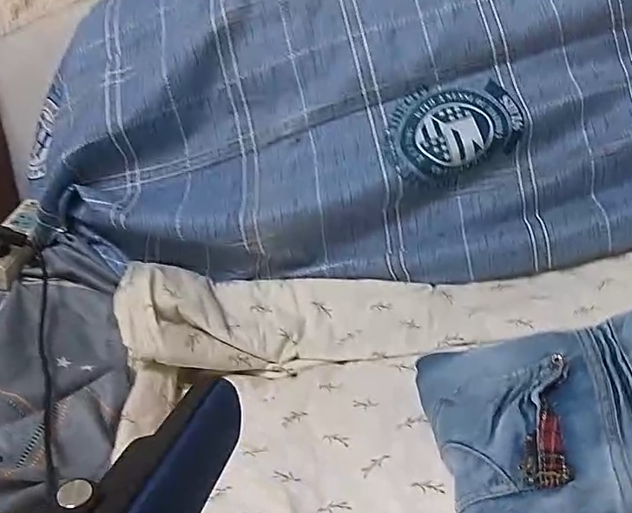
Operator: What's the depth to the blue striped bolster at pixel <445, 116> in millimetres? Reply in plain English.
Robot: That's 566 mm.
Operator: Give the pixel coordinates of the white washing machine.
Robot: I don't see the white washing machine anywhere in the frame.
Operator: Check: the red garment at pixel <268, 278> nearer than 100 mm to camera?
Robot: No red garment in view, so I can't say.
Operator: At what distance from the camera does the light blue jeans at pixel <576, 455> appear in millimetres? Reply in plain English.
Robot: The light blue jeans at pixel <576, 455> sit about 283 mm away.
